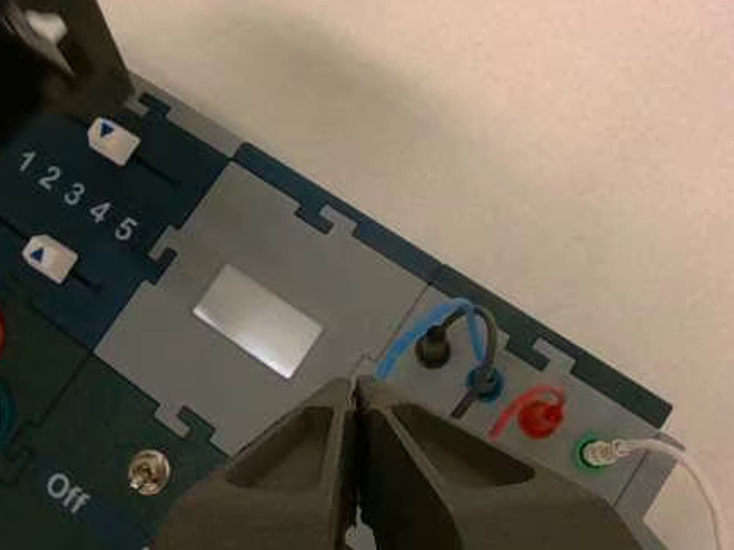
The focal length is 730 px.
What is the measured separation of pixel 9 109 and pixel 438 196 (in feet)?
0.825

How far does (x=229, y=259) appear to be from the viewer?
0.294m

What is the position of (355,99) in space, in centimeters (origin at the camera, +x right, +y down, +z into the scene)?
(-0.7, -9.7, 39.9)

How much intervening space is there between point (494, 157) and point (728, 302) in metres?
0.133

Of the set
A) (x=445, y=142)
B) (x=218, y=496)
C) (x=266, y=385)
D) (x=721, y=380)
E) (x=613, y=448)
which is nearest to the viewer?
(x=218, y=496)

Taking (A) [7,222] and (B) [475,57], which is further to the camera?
(B) [475,57]

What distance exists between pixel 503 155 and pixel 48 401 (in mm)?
251

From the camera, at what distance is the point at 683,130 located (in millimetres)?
382

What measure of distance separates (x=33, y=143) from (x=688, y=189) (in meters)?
0.316

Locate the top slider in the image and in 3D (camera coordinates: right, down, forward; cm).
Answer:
[111, 140], at (-11.1, -5.9, 30.7)

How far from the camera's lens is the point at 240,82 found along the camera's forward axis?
406mm

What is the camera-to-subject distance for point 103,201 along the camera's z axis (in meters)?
0.303

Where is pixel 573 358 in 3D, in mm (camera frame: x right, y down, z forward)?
(76, 31, 275)

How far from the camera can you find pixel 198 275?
293mm

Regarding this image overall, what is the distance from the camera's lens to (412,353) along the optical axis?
27.9cm

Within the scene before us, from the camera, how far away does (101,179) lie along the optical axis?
1.001 ft

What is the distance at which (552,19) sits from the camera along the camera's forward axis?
401 millimetres

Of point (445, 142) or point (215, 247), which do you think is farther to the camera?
point (445, 142)
